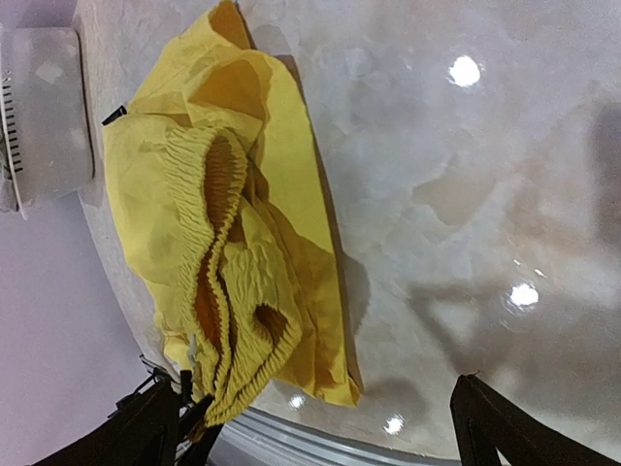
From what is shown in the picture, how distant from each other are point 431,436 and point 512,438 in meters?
0.174

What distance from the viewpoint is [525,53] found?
0.100m

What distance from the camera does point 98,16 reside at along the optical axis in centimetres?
33.1

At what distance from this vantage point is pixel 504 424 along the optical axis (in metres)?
0.062

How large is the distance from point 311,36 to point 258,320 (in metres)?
0.161

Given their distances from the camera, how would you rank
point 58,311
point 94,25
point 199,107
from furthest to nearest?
point 58,311
point 94,25
point 199,107

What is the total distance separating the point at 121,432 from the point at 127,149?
23.5 cm

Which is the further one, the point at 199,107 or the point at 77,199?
the point at 77,199

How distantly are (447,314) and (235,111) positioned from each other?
0.164 metres

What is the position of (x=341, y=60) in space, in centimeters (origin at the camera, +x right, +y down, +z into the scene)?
(1.5, -8.7, 15.3)

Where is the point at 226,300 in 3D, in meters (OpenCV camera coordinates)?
(-0.050, 0.040, 0.188)

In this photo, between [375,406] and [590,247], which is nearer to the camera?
[590,247]

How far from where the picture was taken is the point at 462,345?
0.162m

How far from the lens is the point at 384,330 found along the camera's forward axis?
0.194m

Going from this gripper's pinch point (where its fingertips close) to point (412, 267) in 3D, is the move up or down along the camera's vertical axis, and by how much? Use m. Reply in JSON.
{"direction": "up", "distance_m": 0.034}

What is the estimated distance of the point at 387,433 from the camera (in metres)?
0.225

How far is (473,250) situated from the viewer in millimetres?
143

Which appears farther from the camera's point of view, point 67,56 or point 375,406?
point 67,56

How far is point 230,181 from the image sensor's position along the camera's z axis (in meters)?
0.191

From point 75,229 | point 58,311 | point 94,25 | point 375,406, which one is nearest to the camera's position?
point 375,406

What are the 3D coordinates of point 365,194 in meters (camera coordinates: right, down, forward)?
(0.028, -0.019, 0.172)

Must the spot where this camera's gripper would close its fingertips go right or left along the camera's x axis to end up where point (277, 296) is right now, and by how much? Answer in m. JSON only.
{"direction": "left", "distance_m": 0.020}

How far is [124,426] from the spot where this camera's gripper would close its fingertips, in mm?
57

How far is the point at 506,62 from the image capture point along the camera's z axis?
106 millimetres

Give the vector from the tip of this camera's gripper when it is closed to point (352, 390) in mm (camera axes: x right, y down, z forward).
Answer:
(28, 62, 126)

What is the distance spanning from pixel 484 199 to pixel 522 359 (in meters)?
0.088

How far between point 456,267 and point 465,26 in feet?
0.367
